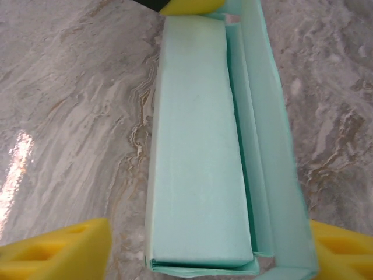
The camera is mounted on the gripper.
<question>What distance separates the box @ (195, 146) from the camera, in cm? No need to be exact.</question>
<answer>11 cm</answer>
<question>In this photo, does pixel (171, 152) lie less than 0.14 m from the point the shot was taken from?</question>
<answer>yes</answer>
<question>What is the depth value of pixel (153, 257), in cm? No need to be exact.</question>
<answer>9 cm</answer>
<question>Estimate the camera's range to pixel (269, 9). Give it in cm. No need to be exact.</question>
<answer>37 cm</answer>
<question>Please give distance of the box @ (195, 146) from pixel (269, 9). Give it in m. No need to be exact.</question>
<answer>0.36 m</answer>
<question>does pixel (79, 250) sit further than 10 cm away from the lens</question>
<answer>no</answer>
